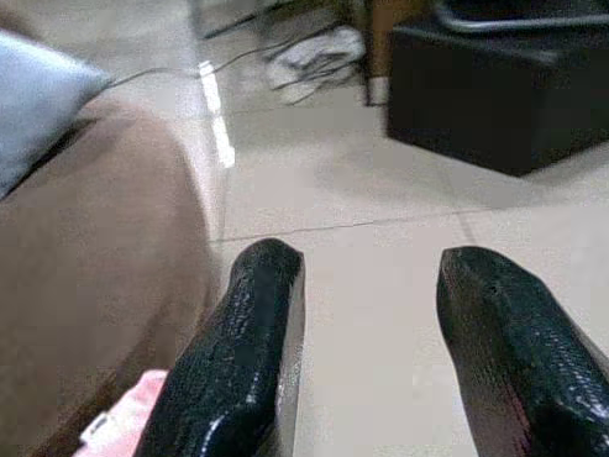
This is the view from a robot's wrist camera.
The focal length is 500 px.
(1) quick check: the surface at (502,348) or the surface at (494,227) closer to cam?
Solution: surface at (502,348)
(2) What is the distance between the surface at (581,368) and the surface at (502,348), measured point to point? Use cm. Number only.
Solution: 1.1
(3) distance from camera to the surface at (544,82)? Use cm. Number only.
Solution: 99.0
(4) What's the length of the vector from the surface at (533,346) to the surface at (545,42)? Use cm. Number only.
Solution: 112.1
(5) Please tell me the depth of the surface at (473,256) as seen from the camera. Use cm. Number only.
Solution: 8.8
